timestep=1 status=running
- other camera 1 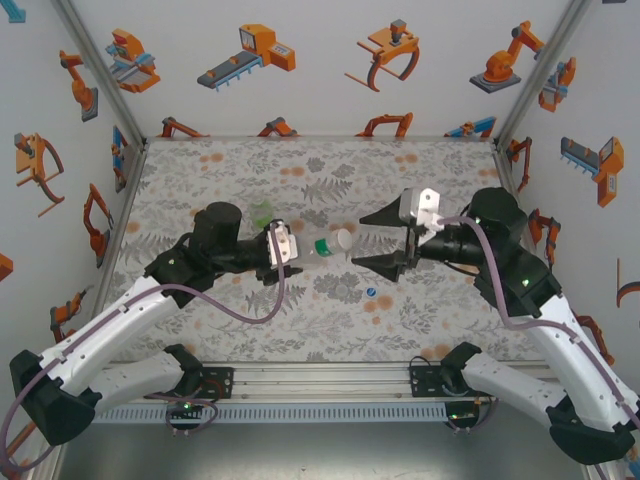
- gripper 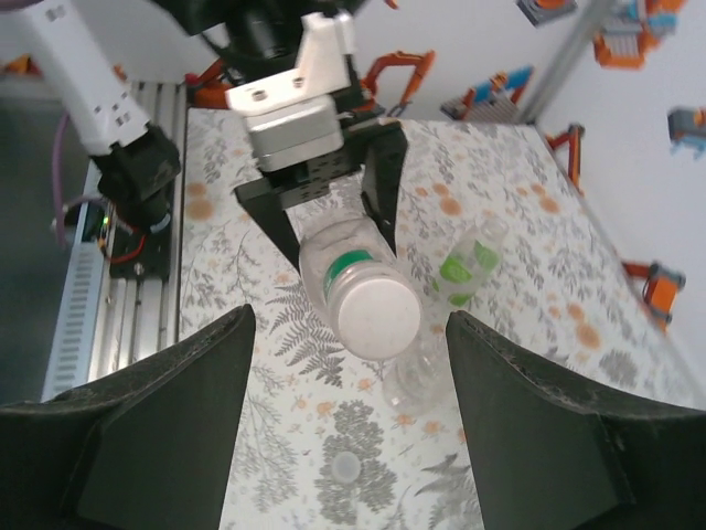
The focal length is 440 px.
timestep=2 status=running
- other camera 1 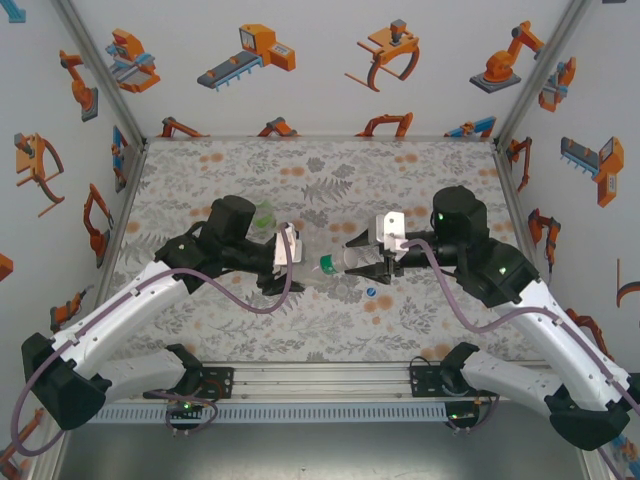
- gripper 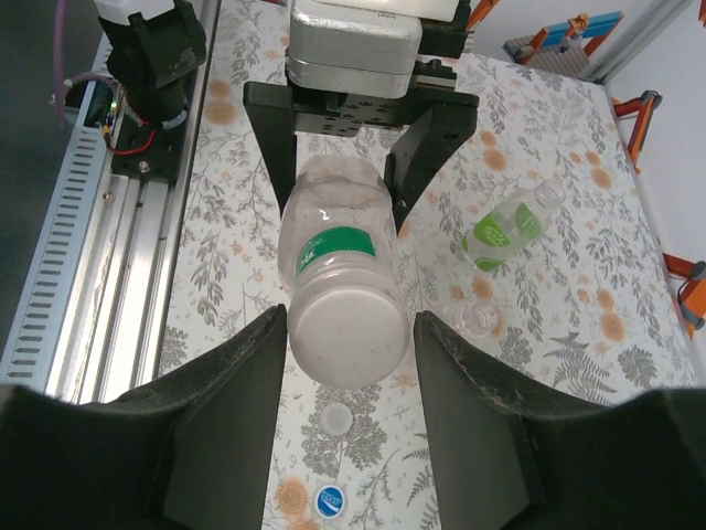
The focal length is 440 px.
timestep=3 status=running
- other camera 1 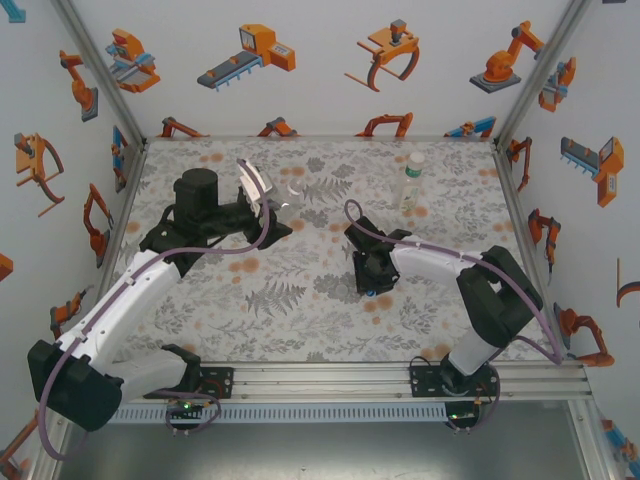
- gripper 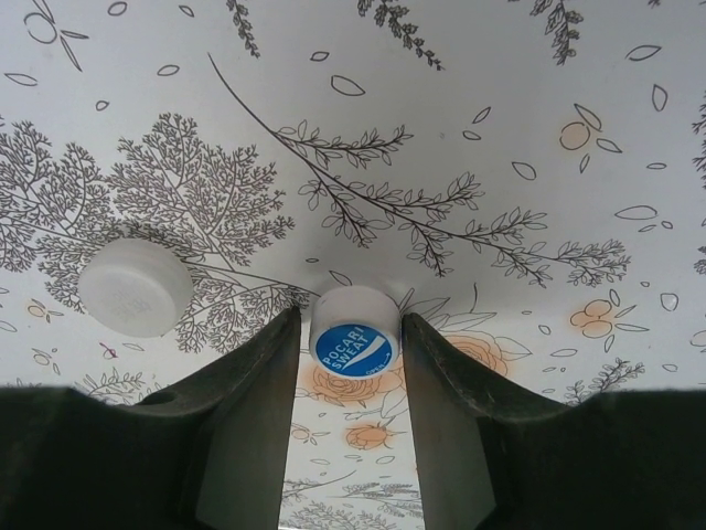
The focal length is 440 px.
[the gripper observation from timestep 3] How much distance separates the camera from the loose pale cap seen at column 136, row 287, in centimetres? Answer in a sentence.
The loose pale cap seen at column 136, row 287 appears at a camera distance of 12.9 cm.
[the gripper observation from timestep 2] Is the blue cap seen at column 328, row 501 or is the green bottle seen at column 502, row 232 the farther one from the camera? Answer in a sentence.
Given the blue cap seen at column 328, row 501 and the green bottle seen at column 502, row 232, the farther one from the lens is the green bottle.
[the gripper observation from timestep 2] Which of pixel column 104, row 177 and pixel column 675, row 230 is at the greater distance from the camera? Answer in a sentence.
Of pixel column 104, row 177 and pixel column 675, row 230, the camera is farther from pixel column 675, row 230.
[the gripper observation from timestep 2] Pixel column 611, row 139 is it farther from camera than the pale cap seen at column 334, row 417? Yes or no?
Yes
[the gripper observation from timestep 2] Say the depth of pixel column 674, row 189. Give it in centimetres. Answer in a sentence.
Looking through the camera, pixel column 674, row 189 is about 71.8 cm away.
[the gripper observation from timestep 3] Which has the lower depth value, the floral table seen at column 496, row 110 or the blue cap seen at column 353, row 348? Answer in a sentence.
Measured from the camera, the closer of the floral table seen at column 496, row 110 and the blue cap seen at column 353, row 348 is the floral table.
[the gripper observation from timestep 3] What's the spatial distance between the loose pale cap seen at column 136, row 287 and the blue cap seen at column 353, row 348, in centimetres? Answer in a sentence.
The segment joining the loose pale cap seen at column 136, row 287 and the blue cap seen at column 353, row 348 has a length of 6.8 cm.
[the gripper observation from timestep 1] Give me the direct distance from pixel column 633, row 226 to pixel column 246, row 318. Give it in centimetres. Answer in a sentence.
The segment joining pixel column 633, row 226 and pixel column 246, row 318 has a length of 82.1 cm.
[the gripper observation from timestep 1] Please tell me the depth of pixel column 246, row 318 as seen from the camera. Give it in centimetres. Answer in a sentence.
Pixel column 246, row 318 lies at roughly 14.1 cm from the camera.
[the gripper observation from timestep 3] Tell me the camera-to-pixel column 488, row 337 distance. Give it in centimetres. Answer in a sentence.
The distance between the lens and pixel column 488, row 337 is 15.2 cm.
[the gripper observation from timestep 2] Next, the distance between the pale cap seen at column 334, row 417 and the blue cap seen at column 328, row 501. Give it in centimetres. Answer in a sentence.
Going straight from the pale cap seen at column 334, row 417 to the blue cap seen at column 328, row 501 covers 7.6 cm.
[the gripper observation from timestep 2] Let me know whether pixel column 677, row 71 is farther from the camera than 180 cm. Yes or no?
No
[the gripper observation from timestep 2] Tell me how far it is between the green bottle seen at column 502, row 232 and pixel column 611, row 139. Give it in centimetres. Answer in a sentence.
The distance from the green bottle seen at column 502, row 232 to pixel column 611, row 139 is 45.3 cm.
